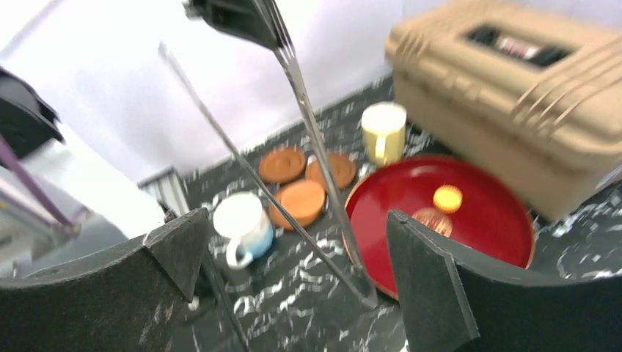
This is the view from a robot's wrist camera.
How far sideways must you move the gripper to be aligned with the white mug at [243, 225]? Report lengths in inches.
4.1 left

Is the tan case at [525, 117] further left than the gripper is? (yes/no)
no

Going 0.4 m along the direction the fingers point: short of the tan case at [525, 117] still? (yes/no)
no

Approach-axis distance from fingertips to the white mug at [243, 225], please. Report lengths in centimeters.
20.3

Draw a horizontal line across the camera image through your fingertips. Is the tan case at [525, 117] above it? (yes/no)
yes

